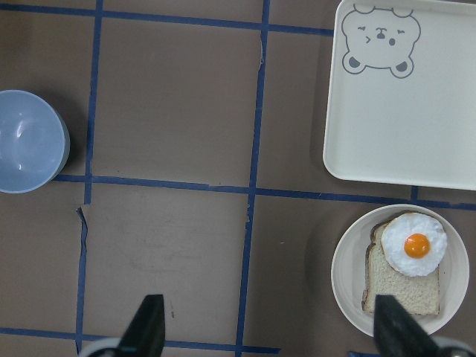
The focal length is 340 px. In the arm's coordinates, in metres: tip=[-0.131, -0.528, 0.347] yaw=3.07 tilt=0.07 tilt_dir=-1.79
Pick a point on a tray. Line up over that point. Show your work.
Tray: pixel (400, 123)
Spot straight below the gripper: (246, 210)
Gap right in the picture ≈ 0.227 m
Gap up in the picture ≈ 0.126 m
Picture right, in the arm's axes = (cos(yaw), sin(yaw)) = (cos(3.07), sin(3.07)) = (-0.997, 0.072)
Picture up, in the arm's axes = (-sin(yaw), cos(yaw)) = (-0.072, -0.997)
Move = gap right * picture right + gap up * picture up = 0.227 * (-0.997, 0.072) + 0.126 * (-0.072, -0.997) = (-0.235, -0.109) m
New position = tip + move = (-0.131, -0.528) + (-0.235, -0.109) = (-0.366, -0.637) m
Distance to move = sqrt((-0.235)^2 + (-0.109)^2) = 0.259 m
Already lined up (within 0.02 m)? 0.259 >= 0.02, so no
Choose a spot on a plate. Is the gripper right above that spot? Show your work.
Plate: pixel (347, 271)
Spot straight below the gripper: (246, 210)
Gap right in the picture ≈ 0.147 m
Gap up in the picture ≈ -0.090 m
Picture right, in the arm's axes = (cos(yaw), sin(yaw)) = (cos(3.07), sin(3.07)) = (-0.997, 0.072)
Picture up, in the arm's axes = (-sin(yaw), cos(yaw)) = (-0.072, -0.997)
Move = gap right * picture right + gap up * picture up = 0.147 * (-0.997, 0.072) + (-0.090) * (-0.072, -0.997) = (-0.140, 0.100) m
New position = tip + move = (-0.131, -0.528) + (-0.140, 0.100) = (-0.271, -0.428) m
Distance to move = sqrt((-0.140)^2 + 0.100^2) = 0.172 m
Lined up (within 0.02 m)? 0.172 >= 0.02, so no
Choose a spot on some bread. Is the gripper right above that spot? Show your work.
Bread: pixel (417, 293)
Spot straight below the gripper: (246, 210)
Gap right in the picture ≈ 0.243 m
Gap up in the picture ≈ -0.120 m
Picture right, in the arm's axes = (cos(yaw), sin(yaw)) = (cos(3.07), sin(3.07)) = (-0.997, 0.072)
Picture up, in the arm's axes = (-sin(yaw), cos(yaw)) = (-0.072, -0.997)
Move = gap right * picture right + gap up * picture up = 0.243 * (-0.997, 0.072) + (-0.120) * (-0.072, -0.997) = (-0.234, 0.137) m
New position = tip + move = (-0.131, -0.528) + (-0.234, 0.137) = (-0.365, -0.391) m
Distance to move = sqrt((-0.234)^2 + 0.137^2) = 0.271 m
Lined up (within 0.02 m)? 0.271 >= 0.02, so no
